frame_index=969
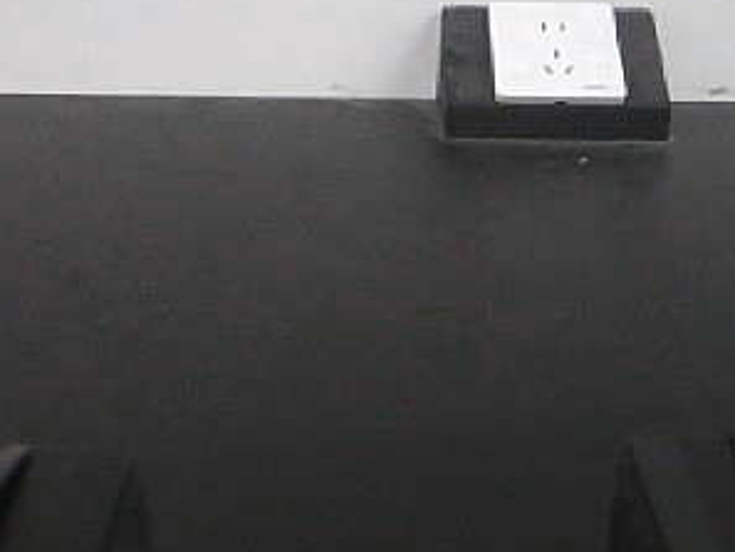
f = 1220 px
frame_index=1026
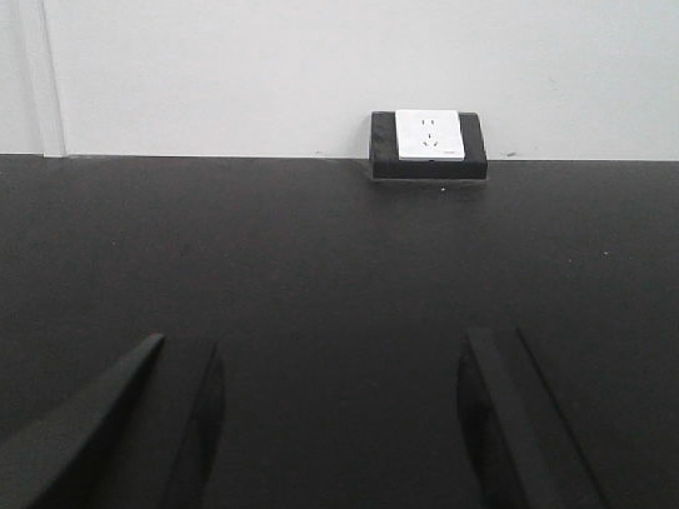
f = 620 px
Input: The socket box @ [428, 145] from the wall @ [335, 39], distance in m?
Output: ~0.183 m.
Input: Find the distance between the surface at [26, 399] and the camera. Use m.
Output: ~0.393 m.
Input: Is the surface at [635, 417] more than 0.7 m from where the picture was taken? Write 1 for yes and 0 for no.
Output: 0
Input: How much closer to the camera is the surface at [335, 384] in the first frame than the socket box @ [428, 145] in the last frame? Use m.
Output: 0.282 m.
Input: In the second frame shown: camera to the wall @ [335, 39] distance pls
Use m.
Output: ~0.785 m.
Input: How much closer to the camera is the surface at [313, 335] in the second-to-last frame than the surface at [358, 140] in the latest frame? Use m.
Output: 0.308 m.
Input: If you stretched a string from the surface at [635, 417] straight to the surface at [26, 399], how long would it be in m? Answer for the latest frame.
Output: ~0.376 m.
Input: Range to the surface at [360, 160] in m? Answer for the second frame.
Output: ~0.852 m.
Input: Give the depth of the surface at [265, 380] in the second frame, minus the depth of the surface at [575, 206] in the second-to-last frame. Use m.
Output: -0.269 m.
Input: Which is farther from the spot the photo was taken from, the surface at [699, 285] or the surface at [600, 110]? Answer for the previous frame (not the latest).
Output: The surface at [600, 110].
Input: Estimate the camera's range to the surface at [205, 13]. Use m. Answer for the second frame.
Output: ~0.767 m.
